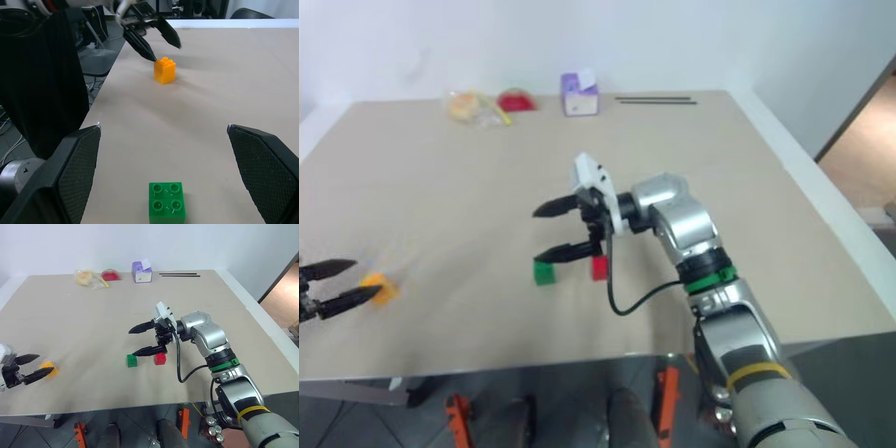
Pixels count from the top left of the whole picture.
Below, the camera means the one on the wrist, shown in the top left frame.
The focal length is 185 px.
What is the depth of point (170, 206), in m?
0.15
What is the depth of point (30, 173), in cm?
32.9
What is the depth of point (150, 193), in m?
0.16
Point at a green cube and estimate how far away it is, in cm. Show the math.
Location: (166, 202)
Endpoints: (149, 203), (184, 203)
Apparent size = 184 − 149 = 35 px
Physical size ≈ 3.1 cm
Distance from the camera = focal length × physical size / apparent size = 185 × 3.1 / 35 = 16.4 cm
